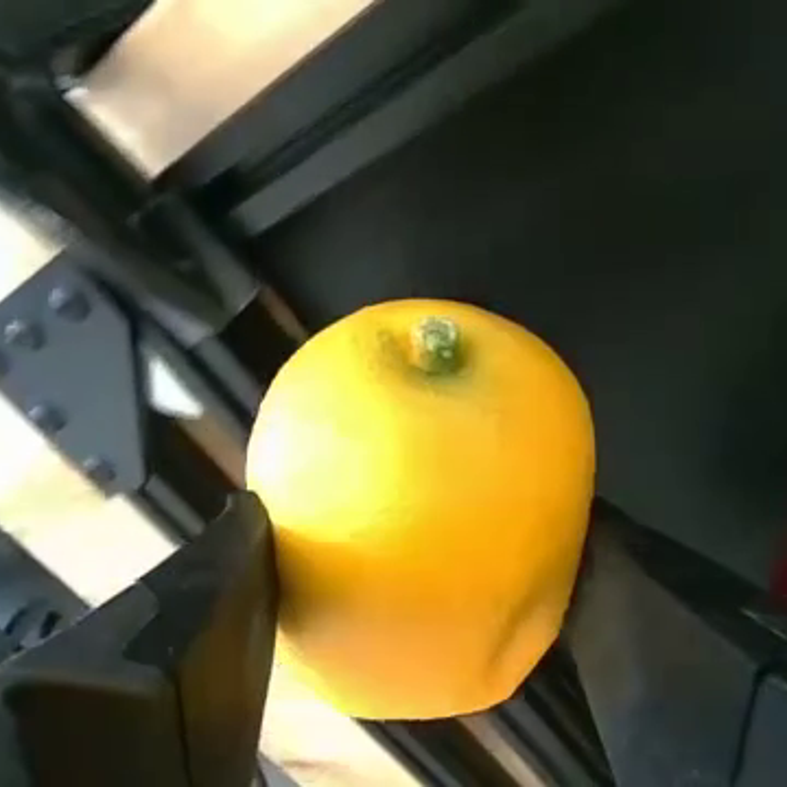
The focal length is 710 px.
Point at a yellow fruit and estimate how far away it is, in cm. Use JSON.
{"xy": [420, 449], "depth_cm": 8.7}
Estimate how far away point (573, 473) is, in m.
0.09
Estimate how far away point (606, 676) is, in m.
0.08
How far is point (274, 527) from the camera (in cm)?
9.3
